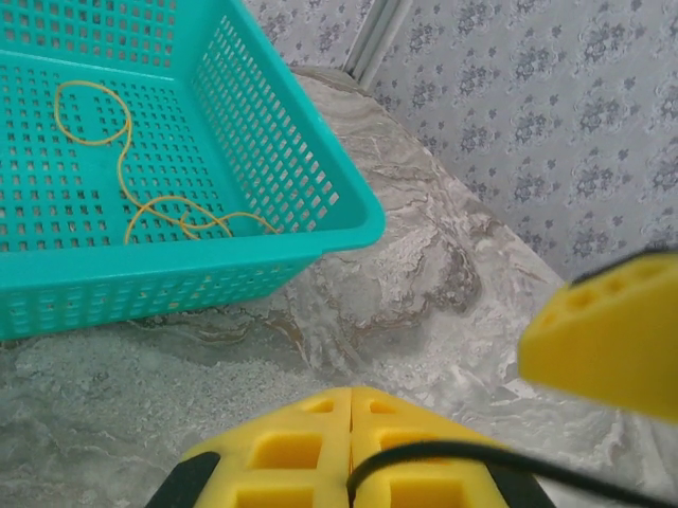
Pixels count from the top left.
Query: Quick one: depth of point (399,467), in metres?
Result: 0.061 metres
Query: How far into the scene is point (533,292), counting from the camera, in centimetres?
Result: 48.7 centimetres
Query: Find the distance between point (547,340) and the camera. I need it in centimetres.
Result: 13.7 centimetres
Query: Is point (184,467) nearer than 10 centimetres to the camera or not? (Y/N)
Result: Y
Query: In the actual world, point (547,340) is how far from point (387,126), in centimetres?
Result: 52.3 centimetres
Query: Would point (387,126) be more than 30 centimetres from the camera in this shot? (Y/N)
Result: Y
